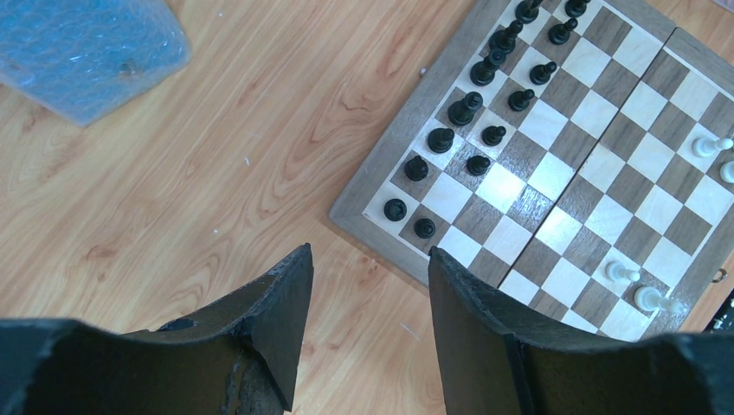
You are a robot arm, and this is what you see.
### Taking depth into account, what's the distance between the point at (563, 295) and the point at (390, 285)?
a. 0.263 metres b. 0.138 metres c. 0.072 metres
b. 0.138 metres

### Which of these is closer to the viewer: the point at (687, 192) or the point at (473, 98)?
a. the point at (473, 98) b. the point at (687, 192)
a. the point at (473, 98)

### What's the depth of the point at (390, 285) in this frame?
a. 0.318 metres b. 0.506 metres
a. 0.318 metres

